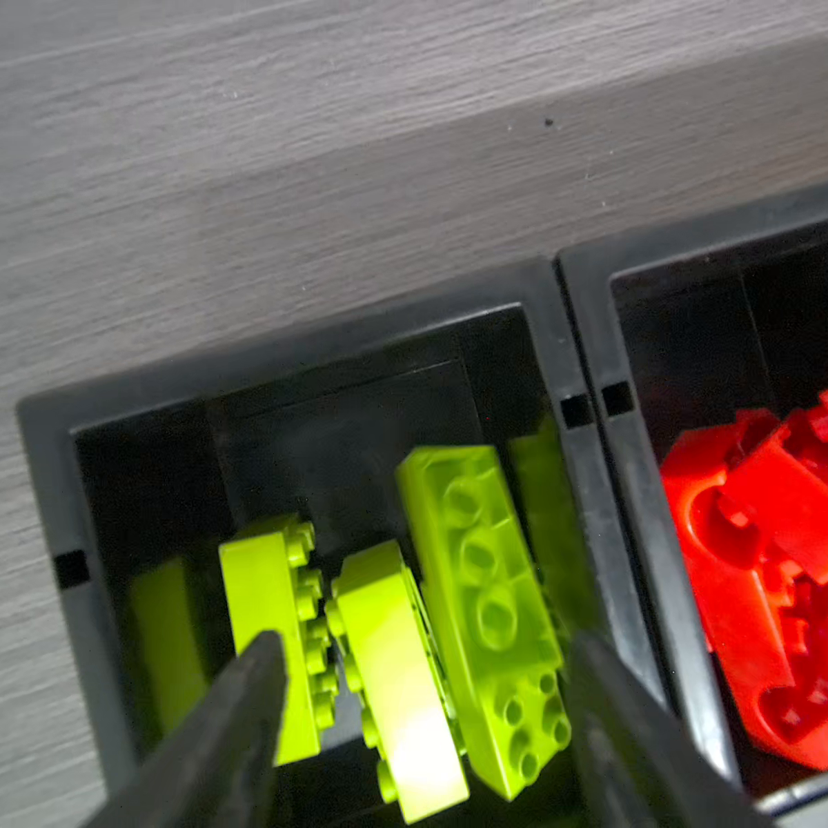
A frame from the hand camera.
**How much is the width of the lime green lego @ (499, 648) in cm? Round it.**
3 centimetres

